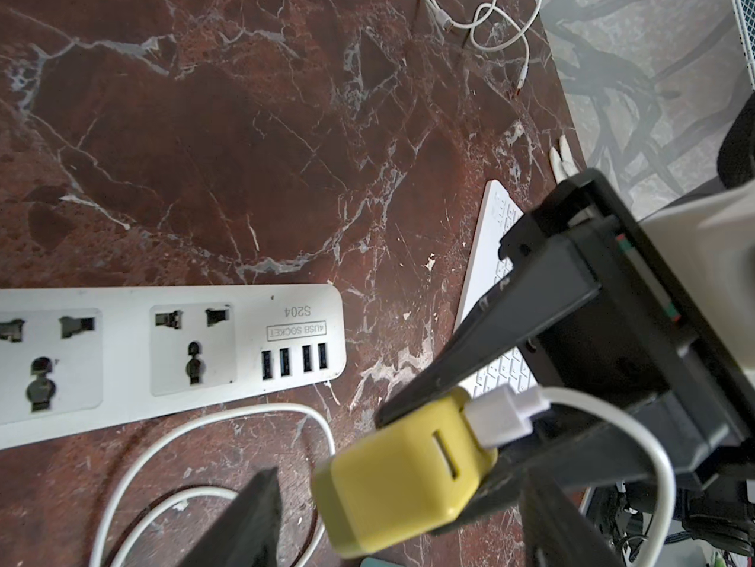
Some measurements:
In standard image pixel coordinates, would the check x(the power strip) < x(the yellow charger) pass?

yes

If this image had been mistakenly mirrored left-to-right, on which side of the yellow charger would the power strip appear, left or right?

right

